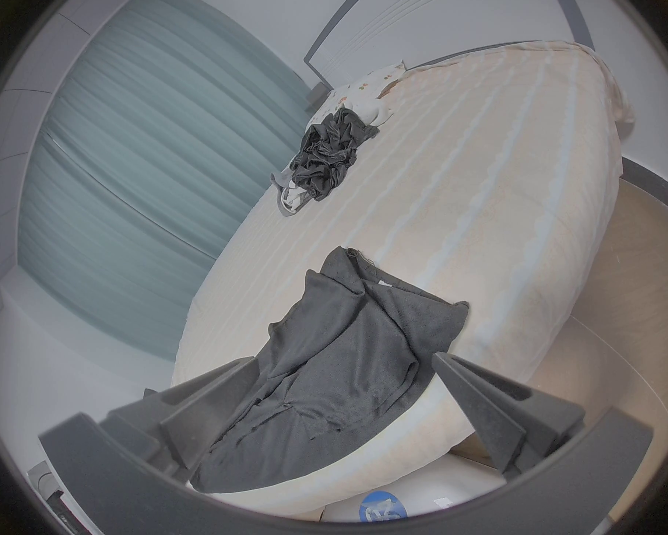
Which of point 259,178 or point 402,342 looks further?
point 259,178

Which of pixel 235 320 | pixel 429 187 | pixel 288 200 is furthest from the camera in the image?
pixel 288 200

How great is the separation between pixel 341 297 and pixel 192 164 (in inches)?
67.01

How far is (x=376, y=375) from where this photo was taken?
6.11 inches

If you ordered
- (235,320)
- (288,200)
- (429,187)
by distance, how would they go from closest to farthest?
(429,187)
(235,320)
(288,200)

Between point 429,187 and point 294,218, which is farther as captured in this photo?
point 294,218

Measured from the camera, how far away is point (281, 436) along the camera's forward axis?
0.182 metres

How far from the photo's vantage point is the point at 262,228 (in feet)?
2.418

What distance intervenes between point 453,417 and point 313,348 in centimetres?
15.9

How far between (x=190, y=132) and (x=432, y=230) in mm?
1782

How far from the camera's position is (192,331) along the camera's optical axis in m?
0.879

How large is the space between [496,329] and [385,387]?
0.338ft

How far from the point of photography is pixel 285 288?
0.364 meters

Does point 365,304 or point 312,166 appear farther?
point 312,166

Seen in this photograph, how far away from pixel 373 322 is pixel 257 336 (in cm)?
26.8

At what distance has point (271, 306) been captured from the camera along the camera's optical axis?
0.370 meters

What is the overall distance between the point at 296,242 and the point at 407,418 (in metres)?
0.381

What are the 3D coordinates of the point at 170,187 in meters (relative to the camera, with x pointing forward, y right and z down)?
(1.184, -1.322, -0.632)

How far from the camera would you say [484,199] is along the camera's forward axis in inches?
6.60

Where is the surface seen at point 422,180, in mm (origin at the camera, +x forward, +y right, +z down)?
(250, 131, -128)

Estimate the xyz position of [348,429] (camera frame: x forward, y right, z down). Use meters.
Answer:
(0.144, 0.012, 0.149)

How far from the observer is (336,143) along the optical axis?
472 mm

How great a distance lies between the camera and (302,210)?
51.3 cm
